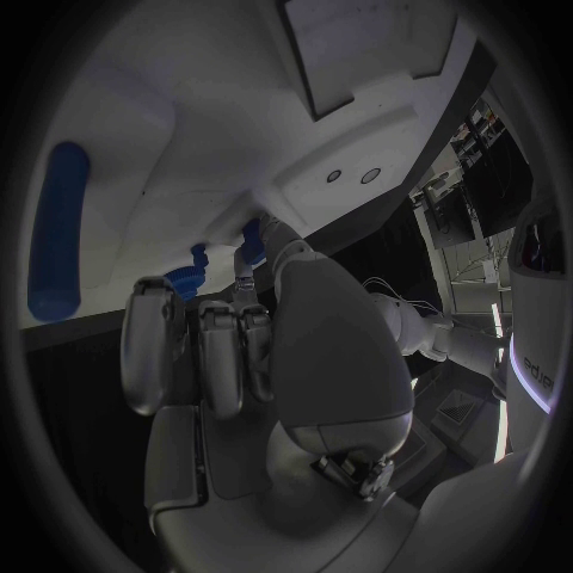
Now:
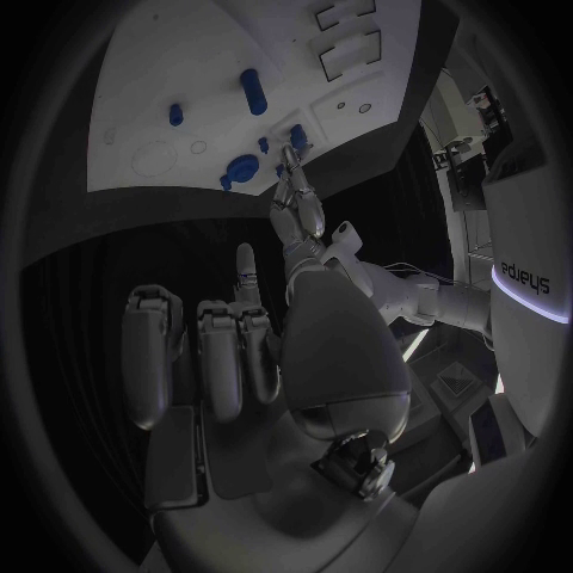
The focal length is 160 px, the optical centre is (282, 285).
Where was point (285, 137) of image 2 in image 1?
[234, 239]
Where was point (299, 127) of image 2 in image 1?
[257, 220]
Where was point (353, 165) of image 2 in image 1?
[336, 239]
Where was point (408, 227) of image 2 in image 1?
[390, 278]
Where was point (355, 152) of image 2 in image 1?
[340, 227]
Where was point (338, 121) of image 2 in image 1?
[324, 199]
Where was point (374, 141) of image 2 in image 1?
[364, 212]
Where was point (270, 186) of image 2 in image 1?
[231, 282]
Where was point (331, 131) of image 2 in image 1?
[311, 215]
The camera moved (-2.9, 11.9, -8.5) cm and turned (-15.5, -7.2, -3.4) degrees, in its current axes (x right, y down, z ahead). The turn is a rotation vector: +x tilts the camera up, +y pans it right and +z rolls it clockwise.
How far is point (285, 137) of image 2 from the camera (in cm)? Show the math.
Match in image 1: (234, 239)
Lens distortion: too large to triangulate
Depth by eye ~ 22.1 cm
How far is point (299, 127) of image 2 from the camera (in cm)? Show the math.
Match in image 1: (257, 220)
Lens distortion: too large to triangulate
Depth by eye ~ 19.7 cm
